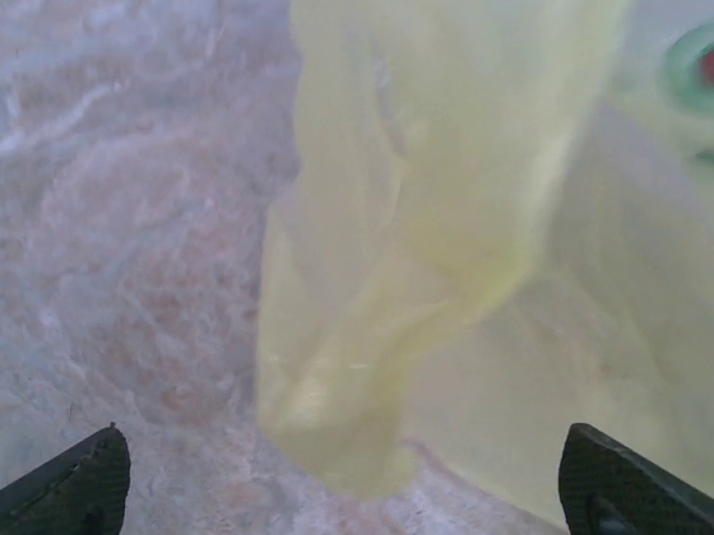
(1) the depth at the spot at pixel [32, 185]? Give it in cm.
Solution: That's 24.5 cm.
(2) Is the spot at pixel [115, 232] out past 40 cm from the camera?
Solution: No
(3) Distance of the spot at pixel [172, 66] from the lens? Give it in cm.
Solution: The depth is 32.8 cm.
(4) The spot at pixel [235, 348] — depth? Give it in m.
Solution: The depth is 0.235 m.
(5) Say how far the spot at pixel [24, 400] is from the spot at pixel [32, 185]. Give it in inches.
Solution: roughly 4.4 in
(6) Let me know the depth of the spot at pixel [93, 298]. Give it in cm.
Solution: Around 22.4 cm.
